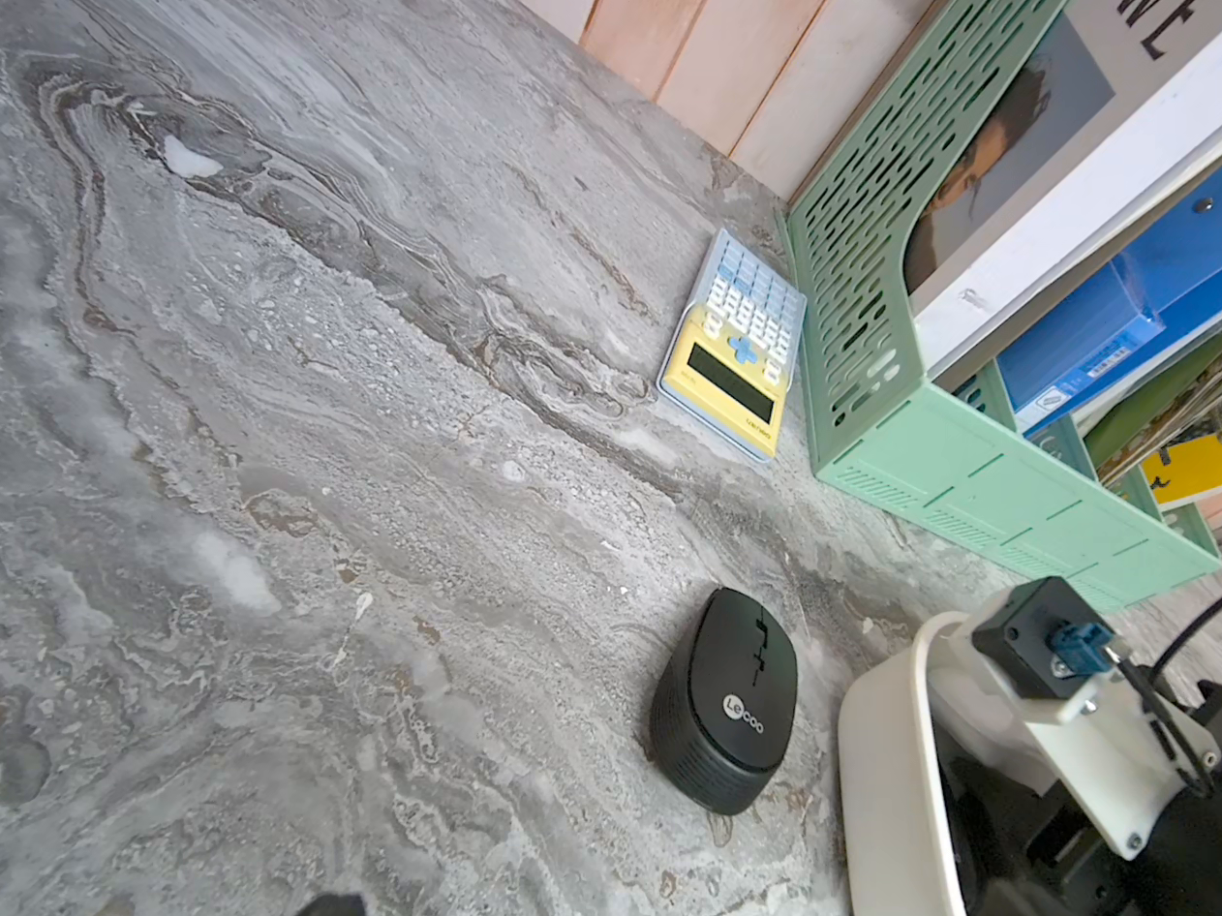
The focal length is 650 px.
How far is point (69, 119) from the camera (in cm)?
24.9
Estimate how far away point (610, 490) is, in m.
0.311
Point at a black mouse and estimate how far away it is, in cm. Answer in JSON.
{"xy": [725, 695], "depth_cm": 25.7}
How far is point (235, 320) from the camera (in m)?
0.250
